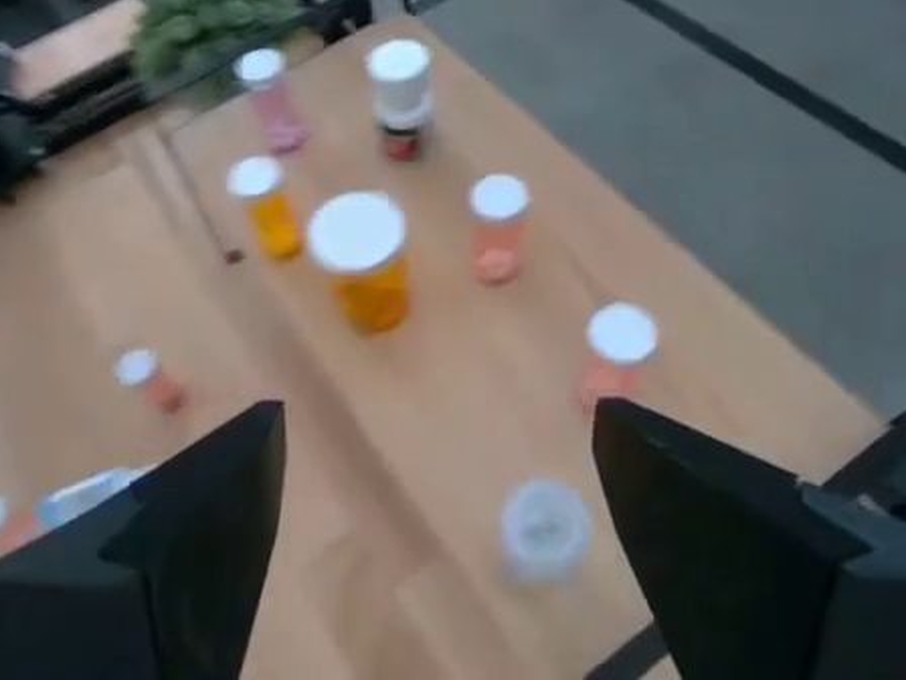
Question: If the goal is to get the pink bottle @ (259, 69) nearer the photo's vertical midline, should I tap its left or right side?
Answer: left

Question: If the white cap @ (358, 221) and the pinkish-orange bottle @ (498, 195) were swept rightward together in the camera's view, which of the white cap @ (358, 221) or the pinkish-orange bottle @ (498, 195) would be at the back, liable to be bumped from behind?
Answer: the white cap

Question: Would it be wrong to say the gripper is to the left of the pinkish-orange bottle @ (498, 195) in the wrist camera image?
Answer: no

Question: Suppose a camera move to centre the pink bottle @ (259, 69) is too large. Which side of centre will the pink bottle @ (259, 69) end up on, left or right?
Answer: right

